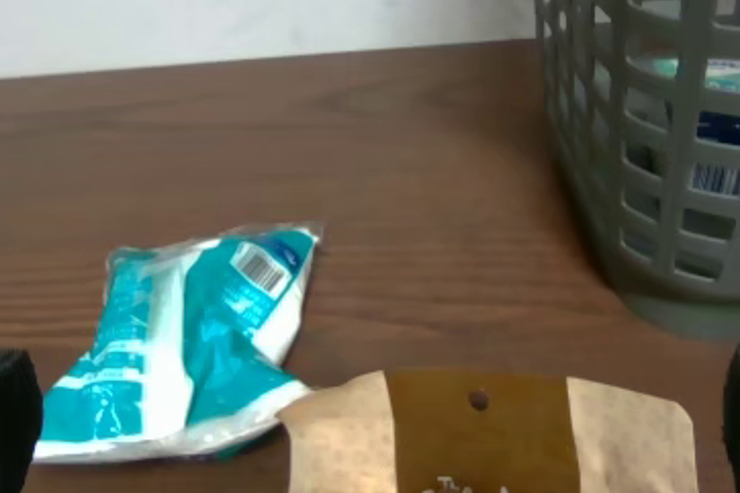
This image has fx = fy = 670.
claw tip to the wipes packet seen at <176, 387> distance - 18.7 cm
